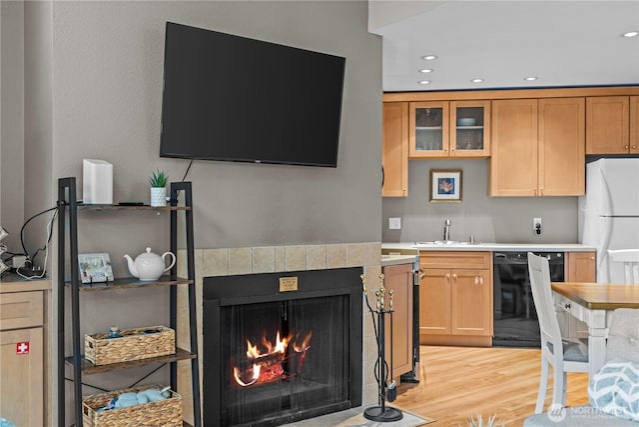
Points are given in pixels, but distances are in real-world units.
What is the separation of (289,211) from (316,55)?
0.90m

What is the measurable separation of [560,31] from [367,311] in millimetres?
2171

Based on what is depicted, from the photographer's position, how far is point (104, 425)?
261cm

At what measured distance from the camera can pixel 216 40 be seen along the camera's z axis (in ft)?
10.3

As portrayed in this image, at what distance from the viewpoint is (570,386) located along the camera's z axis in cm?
451

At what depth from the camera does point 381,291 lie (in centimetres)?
362

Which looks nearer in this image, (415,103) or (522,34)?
(522,34)

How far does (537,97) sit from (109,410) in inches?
192

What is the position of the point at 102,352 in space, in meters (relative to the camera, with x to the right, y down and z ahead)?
(-0.92, 0.59, 2.65)

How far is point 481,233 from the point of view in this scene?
21.0 ft

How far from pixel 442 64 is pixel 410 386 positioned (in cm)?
247

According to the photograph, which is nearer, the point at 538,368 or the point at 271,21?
the point at 271,21

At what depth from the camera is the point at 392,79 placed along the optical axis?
5523 millimetres

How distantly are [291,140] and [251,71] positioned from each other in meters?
0.44

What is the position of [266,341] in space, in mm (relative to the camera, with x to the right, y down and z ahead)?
(-302, 721, 3543)

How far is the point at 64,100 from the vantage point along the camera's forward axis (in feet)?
9.19

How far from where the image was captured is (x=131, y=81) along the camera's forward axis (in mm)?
2990

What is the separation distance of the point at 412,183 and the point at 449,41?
7.87ft

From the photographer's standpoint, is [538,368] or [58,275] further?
[538,368]

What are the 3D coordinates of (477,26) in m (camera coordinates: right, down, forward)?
(0.98, -1.16, 3.90)

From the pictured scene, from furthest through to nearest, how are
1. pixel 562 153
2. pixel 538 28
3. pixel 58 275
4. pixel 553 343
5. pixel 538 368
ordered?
pixel 562 153 → pixel 538 368 → pixel 538 28 → pixel 553 343 → pixel 58 275

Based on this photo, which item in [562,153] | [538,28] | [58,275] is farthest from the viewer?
[562,153]

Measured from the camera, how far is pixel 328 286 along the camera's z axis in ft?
12.3
